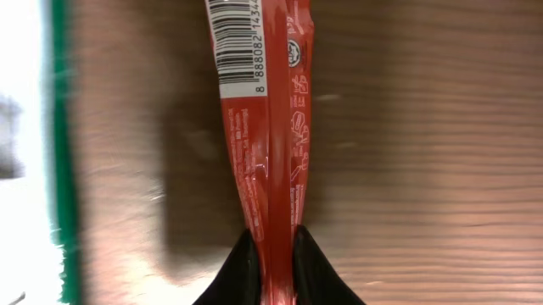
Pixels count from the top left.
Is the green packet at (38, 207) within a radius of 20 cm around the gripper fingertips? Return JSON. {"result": true}
